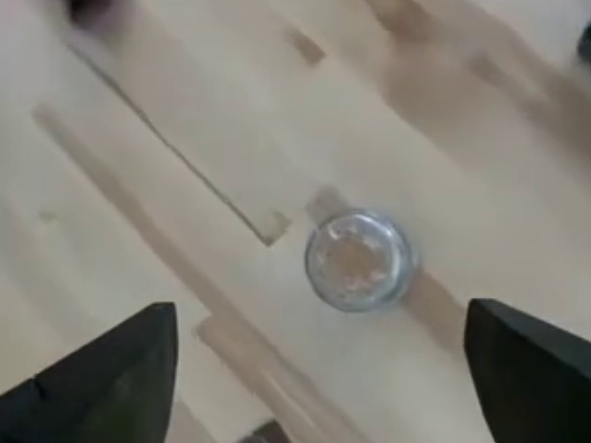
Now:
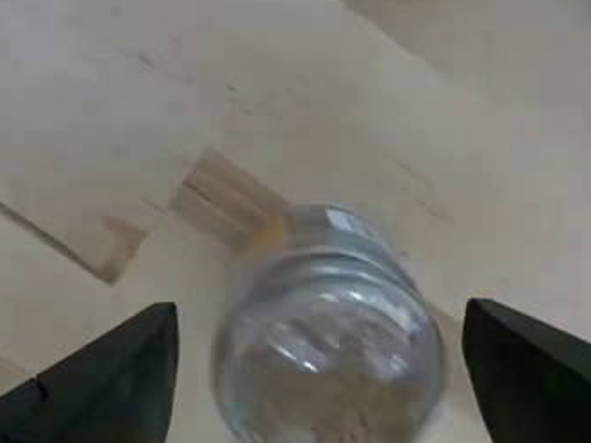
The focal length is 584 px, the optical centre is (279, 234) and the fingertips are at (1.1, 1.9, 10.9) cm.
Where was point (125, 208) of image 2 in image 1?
[284, 208]
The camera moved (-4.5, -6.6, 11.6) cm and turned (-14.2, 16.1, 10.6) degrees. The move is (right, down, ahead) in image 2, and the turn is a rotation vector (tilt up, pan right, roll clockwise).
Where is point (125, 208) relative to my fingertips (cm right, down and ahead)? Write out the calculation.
In image 1: (284, 208)
Lens distortion: small
Corrected for the turn = (284, 208) rotated by (14.2, -16.1, -10.6) degrees = (93, 70)
Parallax in y = 70 - 208 = -138 px
Pixels from centre = 70 - 234 = -164 px
Depth = (focal length × move down - pixels from centre × move ahead) / parallax = (584 × (-6.6) - (-164) × 11.6) / (-138) = (-3854.4 - (-1902.4)) / (-138) = -1952 / (-138) = 14.1 cm
Right of the camera = (x - centre x) × depth / focal length = (125 - 279) × 14.1 / 584 = -3.7 cm
Down from the camera = (y - centre y) × depth / focal length = (208 - 234) × 14.1 / 584 = -0.6 cm
From the fingertips = (right, down, depth) - fingertips = (-3.7, -0.6, 14.1) - (1.1, 1.9, 10.9) = (-4.8, -2.5, 3.2) cm
Would the fingertips close on that exact spot? no
